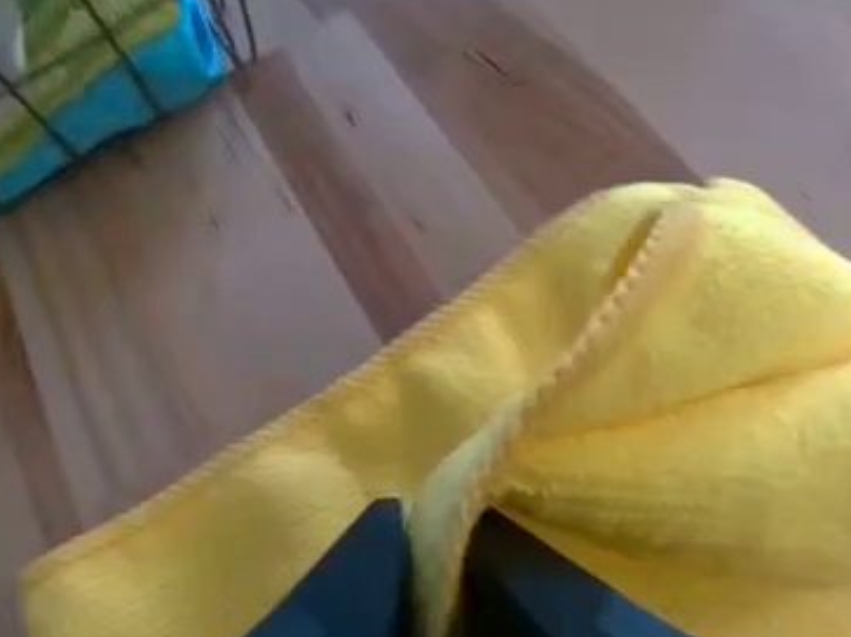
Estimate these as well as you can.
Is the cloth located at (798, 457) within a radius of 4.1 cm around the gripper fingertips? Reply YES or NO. NO
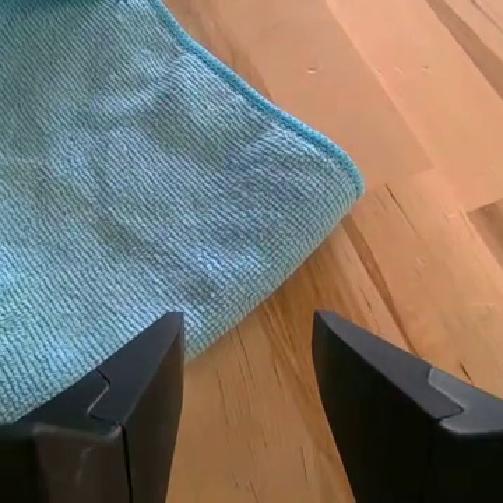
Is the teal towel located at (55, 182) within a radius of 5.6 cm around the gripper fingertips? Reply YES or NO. NO
